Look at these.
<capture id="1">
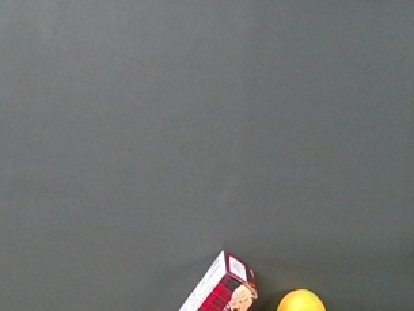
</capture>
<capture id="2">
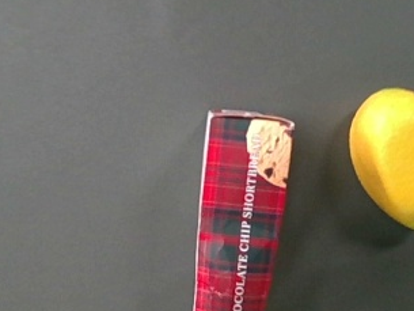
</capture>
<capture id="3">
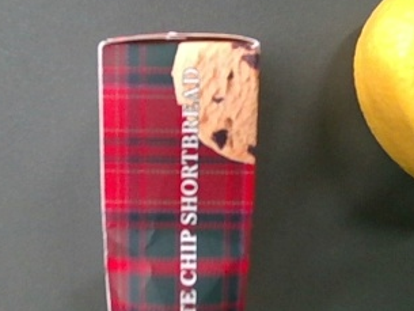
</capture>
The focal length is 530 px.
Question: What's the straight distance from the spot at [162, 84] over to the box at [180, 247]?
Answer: 1.5 in.

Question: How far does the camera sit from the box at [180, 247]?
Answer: 5.0 in.

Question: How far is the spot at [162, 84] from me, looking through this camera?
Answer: 4.8 in.

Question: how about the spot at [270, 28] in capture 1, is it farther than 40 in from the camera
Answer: No.

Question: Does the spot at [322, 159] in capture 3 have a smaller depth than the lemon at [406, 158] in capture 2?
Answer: Yes.

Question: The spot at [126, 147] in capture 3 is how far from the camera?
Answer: 4.9 in.

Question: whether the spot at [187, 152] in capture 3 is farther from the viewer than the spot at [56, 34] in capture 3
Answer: No.

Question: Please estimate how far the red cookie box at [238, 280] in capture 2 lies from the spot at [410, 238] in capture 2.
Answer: 5.9 in.

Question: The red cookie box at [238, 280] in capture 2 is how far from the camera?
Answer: 9.4 in.

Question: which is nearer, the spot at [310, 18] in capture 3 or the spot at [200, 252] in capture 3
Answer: The spot at [200, 252] in capture 3.

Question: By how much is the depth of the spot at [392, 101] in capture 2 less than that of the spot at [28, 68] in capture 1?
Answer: 10.5 in.

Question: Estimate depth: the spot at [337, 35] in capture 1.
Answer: 22.7 in.

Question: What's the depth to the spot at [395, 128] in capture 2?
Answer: 11.4 in.

